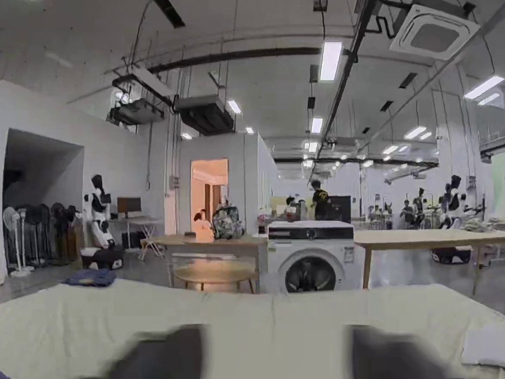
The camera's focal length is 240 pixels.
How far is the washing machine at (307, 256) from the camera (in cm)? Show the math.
Actual span: about 60.4 cm
Opposite edges: (268, 257), (356, 255)
Apparent span = sqrt((356 - 268)^2 + (257 - 255)^2) = 88 px
Depth = focal length * actual span / apparent span = 240 * 60.4 / 88 = 164.7 cm
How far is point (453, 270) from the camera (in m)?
3.337
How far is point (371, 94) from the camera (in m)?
7.894
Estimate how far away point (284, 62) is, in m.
6.353
